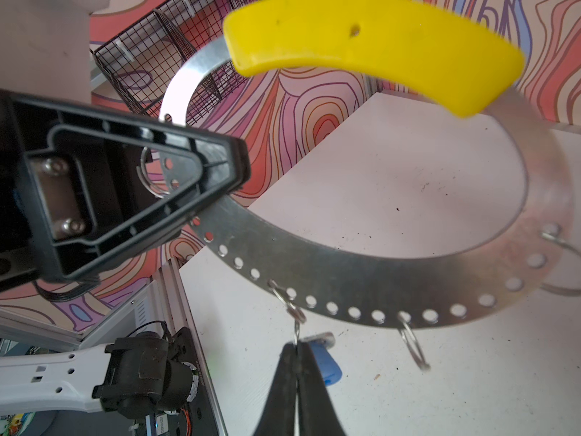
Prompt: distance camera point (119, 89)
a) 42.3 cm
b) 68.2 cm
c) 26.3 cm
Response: a

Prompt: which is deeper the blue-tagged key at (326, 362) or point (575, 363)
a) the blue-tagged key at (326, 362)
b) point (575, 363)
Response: b

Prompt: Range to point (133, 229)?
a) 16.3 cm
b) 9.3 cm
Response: b

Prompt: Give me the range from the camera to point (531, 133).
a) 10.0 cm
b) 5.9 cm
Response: b

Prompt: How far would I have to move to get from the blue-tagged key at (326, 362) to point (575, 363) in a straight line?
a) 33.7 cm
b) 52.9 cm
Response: a

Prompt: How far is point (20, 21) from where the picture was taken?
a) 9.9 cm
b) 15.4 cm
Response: a

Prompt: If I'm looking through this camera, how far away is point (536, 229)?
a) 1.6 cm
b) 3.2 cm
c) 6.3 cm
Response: c

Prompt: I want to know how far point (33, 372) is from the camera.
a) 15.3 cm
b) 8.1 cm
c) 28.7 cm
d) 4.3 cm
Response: c

